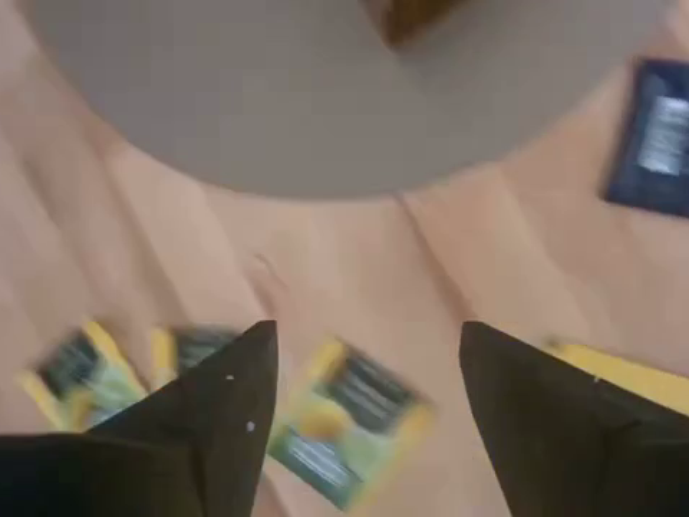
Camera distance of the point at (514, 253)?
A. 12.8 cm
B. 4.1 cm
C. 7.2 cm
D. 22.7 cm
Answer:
D
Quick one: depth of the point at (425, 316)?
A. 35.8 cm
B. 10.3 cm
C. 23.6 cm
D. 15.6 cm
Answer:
C
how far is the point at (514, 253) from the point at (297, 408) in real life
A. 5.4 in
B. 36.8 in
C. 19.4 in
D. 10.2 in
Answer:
A
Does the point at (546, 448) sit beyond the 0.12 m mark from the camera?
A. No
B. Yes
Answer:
A
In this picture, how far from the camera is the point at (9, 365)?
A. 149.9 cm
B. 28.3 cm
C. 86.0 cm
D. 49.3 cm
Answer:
B
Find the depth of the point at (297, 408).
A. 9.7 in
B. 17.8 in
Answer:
A
